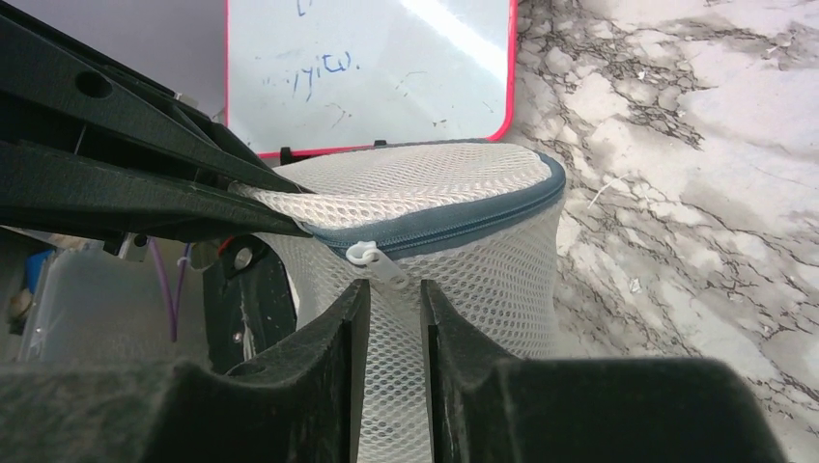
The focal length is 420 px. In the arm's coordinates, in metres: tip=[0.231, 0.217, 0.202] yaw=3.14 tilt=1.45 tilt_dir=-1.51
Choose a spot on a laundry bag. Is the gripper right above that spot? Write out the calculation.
Laundry bag: at (436, 211)
Spot straight below the gripper: (393, 285)
Offset right in the picture ~ 0.024 m
Offset up in the picture ~ 0.016 m
Picture right, in the arm's axes = (cos(yaw), sin(yaw)) = (cos(3.14), sin(3.14)) = (-1.000, 0.002)
Picture up, in the arm's axes = (-sin(yaw), cos(yaw)) = (-0.002, -1.000)
Move = offset right * picture right + offset up * picture up = 0.024 * (-1.000, 0.002) + 0.016 * (-0.002, -1.000) = (-0.024, -0.016) m
Goal = tip + move = (0.231, 0.217) + (-0.024, -0.016) = (0.207, 0.201) m
Length of the move = sqrt((-0.024)**2 + (-0.016)**2) = 0.029 m
Lined up (within 0.02 m)? 0.029 >= 0.02, so no
